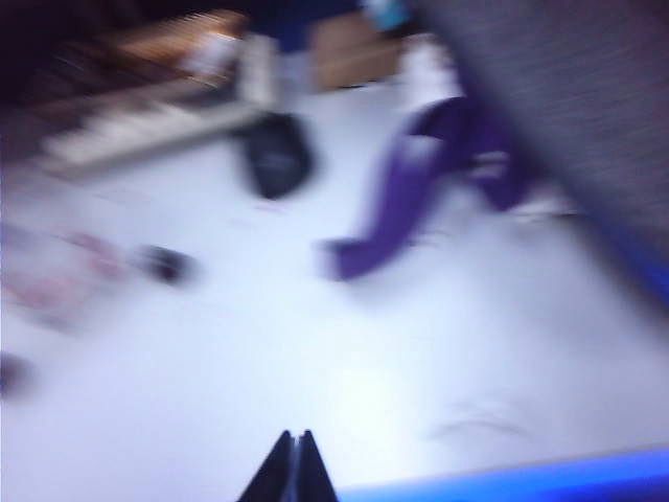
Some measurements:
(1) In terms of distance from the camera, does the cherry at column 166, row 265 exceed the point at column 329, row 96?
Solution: No
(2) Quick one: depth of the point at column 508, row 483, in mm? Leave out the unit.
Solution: 190
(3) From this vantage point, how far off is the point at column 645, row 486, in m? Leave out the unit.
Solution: 0.179
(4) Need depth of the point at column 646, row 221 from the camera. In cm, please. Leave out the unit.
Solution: 20.1
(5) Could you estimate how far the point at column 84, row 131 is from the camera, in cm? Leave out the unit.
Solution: 53.2
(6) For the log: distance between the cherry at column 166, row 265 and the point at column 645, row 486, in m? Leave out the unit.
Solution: 0.299
